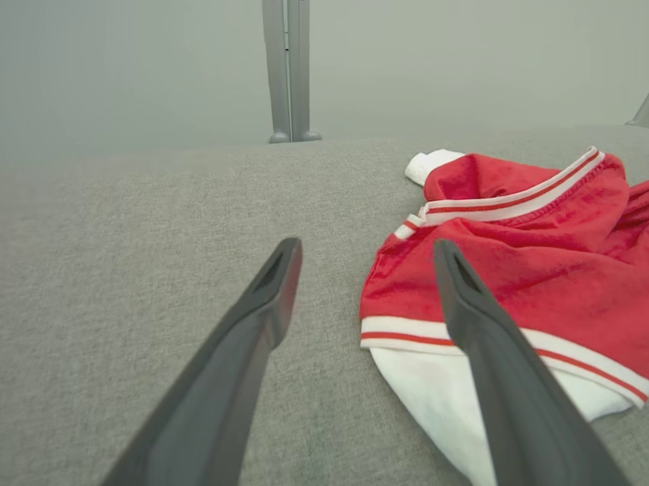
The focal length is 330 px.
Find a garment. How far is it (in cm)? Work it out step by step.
Position in the image: (625, 268)
Opposite edges: (524, 164), (647, 399)
Size in pixels = sqrt((647 - 524)^2 + (399 - 164)^2) = 265 px
Real size: about 15.7 cm
Depth = focal length * real size / size in pixels = 330 * 15.7 / 265 = 19.6 cm
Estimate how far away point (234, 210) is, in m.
0.253
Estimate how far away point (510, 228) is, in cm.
20.4
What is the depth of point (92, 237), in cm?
22.1
